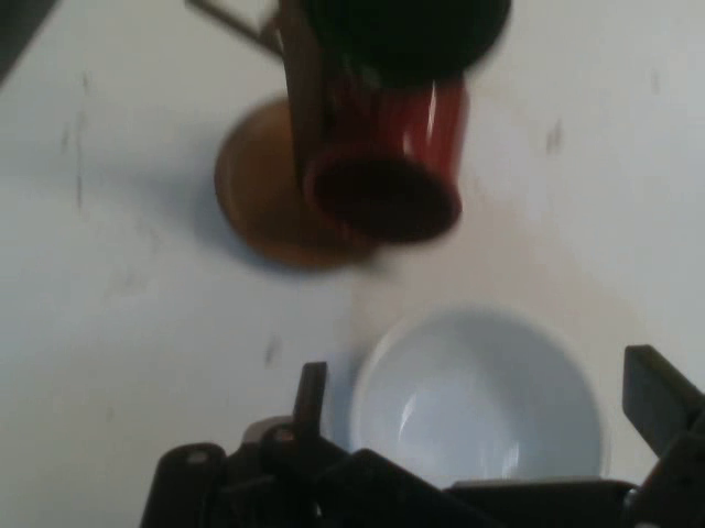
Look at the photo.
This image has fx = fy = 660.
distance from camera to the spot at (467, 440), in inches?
17

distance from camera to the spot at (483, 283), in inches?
19

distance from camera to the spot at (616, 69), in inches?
22

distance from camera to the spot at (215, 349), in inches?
18

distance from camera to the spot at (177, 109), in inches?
21

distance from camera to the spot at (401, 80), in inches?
11

